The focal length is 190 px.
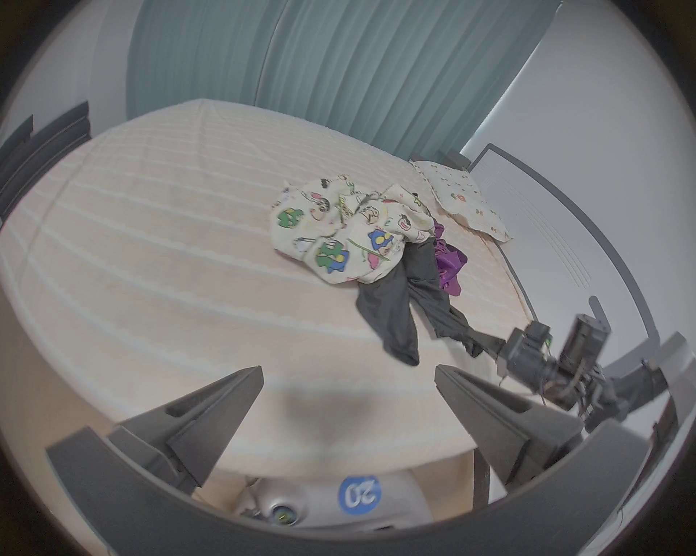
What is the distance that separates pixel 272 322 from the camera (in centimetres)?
23.4

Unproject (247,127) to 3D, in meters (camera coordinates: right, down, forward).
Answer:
(-0.406, -0.617, 0.585)

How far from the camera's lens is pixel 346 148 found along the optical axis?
804mm

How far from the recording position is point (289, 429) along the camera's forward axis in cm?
16.7

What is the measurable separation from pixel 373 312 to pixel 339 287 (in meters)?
0.07

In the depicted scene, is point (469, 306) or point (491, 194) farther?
point (491, 194)

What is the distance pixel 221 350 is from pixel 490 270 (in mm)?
853

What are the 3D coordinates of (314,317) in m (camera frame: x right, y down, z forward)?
(-0.047, 0.057, 0.263)

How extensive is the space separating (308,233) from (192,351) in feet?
0.71

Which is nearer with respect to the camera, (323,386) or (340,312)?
(323,386)

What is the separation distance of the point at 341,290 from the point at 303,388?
16.2cm

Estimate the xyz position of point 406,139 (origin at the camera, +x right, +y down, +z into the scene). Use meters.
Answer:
(0.491, -1.146, 1.307)

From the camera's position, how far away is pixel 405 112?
1119mm

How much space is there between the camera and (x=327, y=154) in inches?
25.75

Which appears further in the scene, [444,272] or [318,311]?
[444,272]

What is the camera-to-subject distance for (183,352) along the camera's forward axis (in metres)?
0.16

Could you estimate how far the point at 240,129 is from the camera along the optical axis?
0.56 meters

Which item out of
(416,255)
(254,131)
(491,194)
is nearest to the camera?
(416,255)

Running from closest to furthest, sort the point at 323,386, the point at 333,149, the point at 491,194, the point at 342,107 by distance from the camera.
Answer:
the point at 323,386 < the point at 333,149 < the point at 491,194 < the point at 342,107

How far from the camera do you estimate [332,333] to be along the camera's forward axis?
0.26m

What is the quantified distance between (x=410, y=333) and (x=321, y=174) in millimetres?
502

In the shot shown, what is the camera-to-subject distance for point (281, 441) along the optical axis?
0.513ft

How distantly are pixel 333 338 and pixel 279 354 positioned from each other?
77 mm
